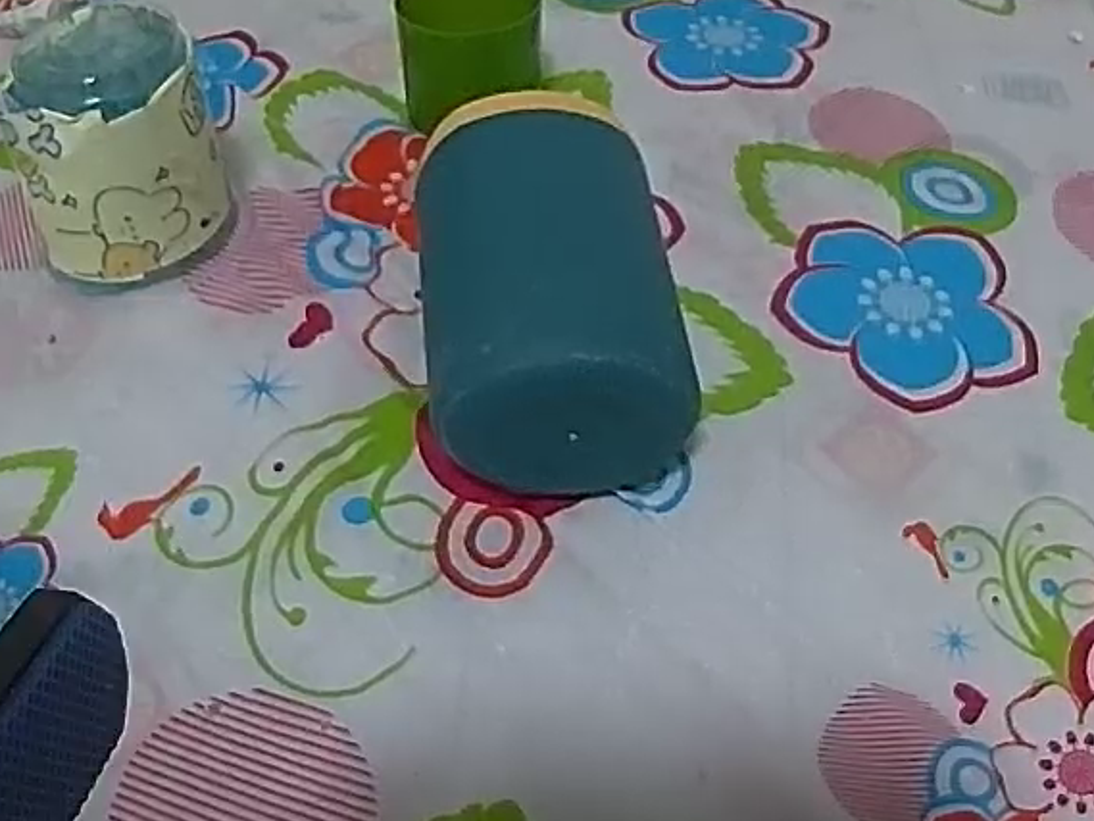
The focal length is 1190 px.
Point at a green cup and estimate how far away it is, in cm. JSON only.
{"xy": [473, 24], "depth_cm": 42.6}
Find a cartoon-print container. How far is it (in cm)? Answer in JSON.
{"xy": [100, 110], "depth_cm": 30.3}
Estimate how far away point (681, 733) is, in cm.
24.0
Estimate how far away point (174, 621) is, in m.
0.256
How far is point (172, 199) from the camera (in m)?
0.333
